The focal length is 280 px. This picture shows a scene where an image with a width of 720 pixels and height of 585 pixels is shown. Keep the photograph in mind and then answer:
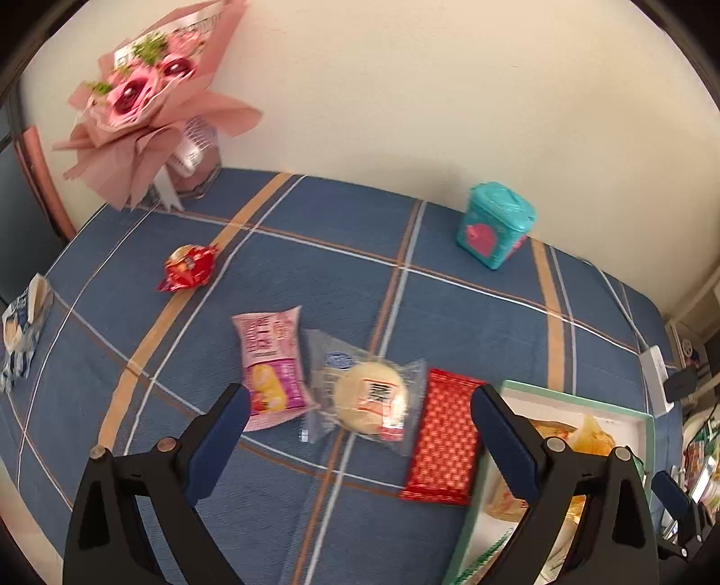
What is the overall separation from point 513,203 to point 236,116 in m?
0.36

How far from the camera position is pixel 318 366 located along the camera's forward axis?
19.4 cm

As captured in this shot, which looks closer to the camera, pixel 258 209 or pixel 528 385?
pixel 528 385

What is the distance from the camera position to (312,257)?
1.018 feet

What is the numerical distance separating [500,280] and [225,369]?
33.0 centimetres

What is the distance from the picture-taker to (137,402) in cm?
19.8

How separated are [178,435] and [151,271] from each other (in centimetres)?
22.0

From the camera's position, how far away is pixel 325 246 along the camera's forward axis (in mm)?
322

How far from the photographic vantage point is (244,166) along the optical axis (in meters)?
0.43

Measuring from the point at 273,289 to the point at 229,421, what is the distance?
8.43 inches

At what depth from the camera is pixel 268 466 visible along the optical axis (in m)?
0.19

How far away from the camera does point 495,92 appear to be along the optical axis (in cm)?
24.0

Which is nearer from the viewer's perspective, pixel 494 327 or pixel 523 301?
pixel 494 327

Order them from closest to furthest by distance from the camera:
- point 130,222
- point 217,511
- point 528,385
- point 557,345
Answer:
point 217,511, point 528,385, point 557,345, point 130,222

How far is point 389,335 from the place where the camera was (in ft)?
0.86

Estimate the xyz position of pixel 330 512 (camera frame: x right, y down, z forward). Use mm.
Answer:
(-22, 160, 174)

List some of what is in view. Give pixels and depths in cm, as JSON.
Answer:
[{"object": "pink plastic cake wrapper", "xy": [272, 364], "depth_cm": 20.5}, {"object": "round pale bun", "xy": [366, 395], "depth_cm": 18.4}, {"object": "red twisted-end sweet", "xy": [189, 267], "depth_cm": 24.6}, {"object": "flat red patterned foil bar", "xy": [443, 438], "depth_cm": 20.5}, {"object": "teal plastic tin", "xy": [494, 224], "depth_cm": 28.3}, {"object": "blue plaid cloth", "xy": [472, 315], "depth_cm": 28.2}]

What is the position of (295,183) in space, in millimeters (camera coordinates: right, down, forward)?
(-100, -201, 400)
